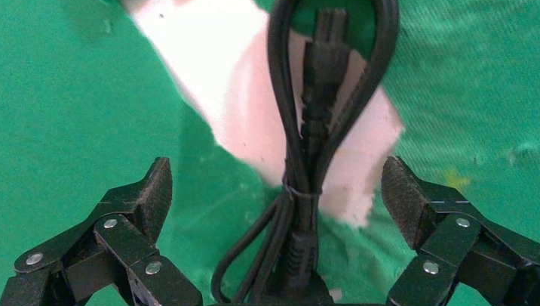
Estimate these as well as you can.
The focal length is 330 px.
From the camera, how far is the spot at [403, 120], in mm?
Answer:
170 mm.
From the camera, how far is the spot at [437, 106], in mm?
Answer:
163 mm.
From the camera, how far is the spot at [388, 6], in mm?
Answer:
130 mm.
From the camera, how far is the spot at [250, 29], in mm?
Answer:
162 mm.
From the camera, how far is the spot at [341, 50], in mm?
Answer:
139 mm.
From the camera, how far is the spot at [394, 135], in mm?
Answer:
174 mm.
